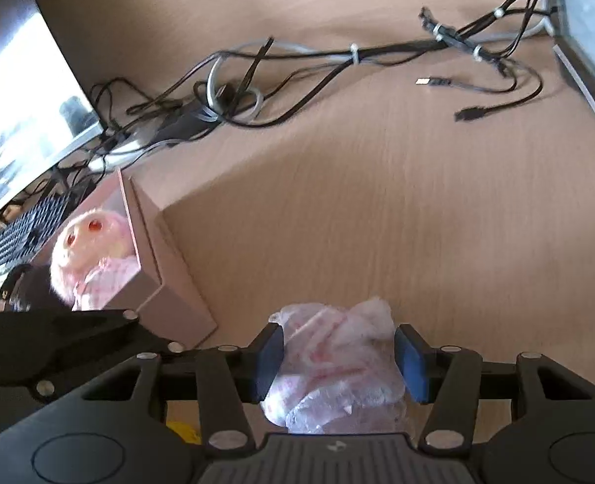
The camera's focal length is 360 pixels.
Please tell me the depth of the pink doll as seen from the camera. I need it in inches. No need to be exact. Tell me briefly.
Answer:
The pink doll has a depth from the camera of 10 inches.
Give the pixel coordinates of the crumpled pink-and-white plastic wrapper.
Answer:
x=339, y=365
